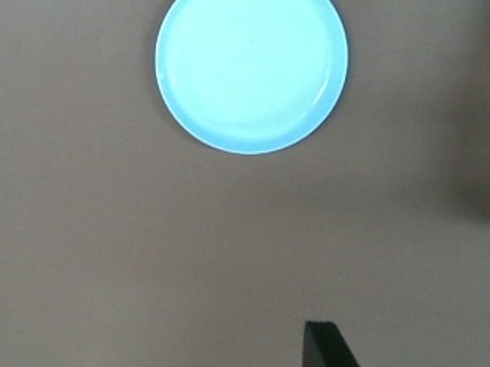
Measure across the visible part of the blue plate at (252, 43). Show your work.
Actual span: about 18.5 cm
Edge pixels: (156, 58), (347, 58)
Span in the image = 347 - 156 = 191 px
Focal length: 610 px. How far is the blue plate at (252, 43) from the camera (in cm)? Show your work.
Distance from the camera = focal length * actual span / span in the image = 610 * 18.5 / 191 = 59.1 cm
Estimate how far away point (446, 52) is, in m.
0.596
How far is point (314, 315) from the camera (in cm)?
65.3
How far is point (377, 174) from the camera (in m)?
0.621
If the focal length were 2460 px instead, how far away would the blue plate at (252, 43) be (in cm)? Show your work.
Distance from the camera = focal length * actual span / span in the image = 2460 * 18.5 / 191 = 238.3 cm
